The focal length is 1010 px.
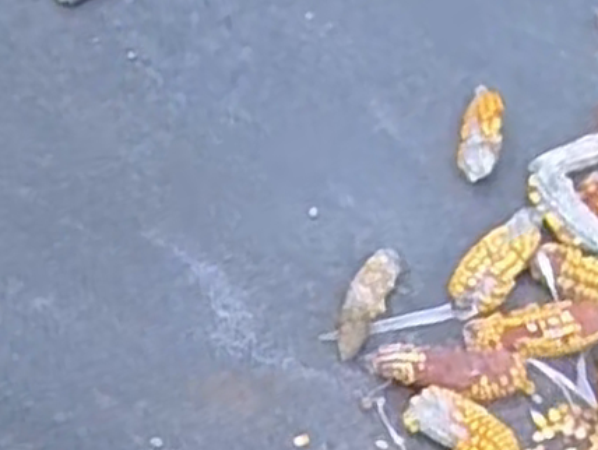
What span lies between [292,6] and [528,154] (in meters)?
0.332

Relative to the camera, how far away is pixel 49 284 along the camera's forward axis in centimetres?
75.2

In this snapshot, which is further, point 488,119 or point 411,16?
point 411,16

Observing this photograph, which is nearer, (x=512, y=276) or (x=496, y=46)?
(x=512, y=276)

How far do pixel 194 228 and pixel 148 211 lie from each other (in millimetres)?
41

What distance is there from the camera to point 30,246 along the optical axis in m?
0.777

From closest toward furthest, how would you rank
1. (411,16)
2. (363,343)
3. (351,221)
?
(363,343) < (351,221) < (411,16)

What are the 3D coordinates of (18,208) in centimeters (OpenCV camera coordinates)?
(-22.2, -1.3, 79.7)

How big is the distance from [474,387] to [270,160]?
292mm

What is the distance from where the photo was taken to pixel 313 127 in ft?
3.062

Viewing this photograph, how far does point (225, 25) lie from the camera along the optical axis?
105.0cm

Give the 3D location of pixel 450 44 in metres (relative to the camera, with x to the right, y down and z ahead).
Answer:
(0.153, -0.182, 1.051)

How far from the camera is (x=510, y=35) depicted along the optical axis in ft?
3.478

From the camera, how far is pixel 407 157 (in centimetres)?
89.7

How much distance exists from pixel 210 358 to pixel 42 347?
0.121m

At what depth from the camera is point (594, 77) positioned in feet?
3.360

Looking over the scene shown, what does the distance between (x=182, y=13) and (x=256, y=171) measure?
9.93 inches

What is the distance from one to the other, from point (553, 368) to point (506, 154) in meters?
0.231

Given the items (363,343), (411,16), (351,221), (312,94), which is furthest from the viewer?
(411,16)

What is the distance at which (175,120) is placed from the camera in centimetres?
90.0

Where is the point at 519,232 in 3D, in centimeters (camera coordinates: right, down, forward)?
(17.3, 0.7, 80.7)

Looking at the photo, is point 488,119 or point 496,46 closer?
point 488,119

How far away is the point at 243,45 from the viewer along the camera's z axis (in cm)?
102.3
